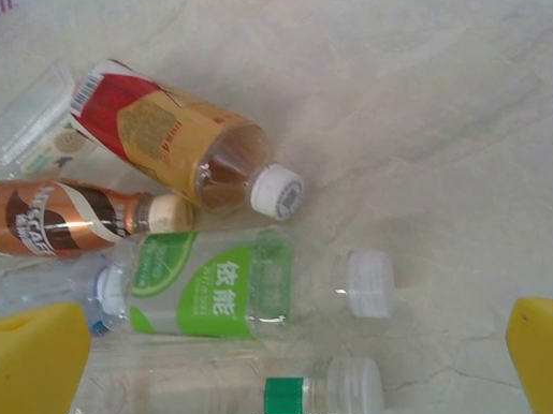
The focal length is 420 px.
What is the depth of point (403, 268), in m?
0.237
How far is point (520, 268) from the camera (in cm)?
21.6
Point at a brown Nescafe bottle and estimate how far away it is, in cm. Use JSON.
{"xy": [42, 218], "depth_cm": 28.2}
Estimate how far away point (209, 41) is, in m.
0.373
